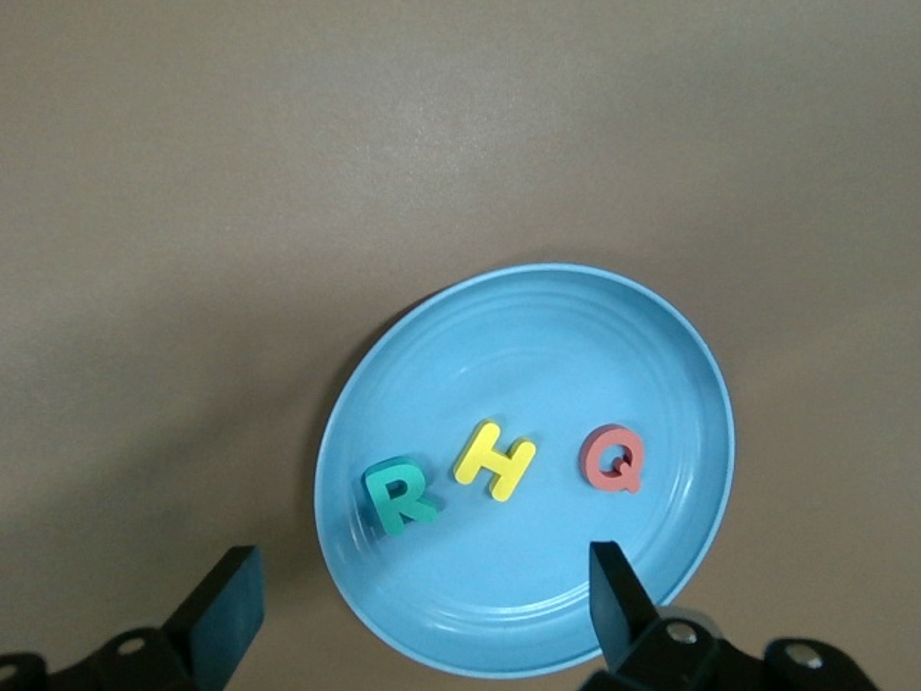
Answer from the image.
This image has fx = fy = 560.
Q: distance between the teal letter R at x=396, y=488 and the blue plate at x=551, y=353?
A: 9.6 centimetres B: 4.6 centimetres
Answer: A: 9.6 centimetres
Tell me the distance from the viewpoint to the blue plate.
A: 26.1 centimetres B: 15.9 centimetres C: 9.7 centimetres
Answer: A: 26.1 centimetres
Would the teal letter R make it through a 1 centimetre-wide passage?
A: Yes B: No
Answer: B: No
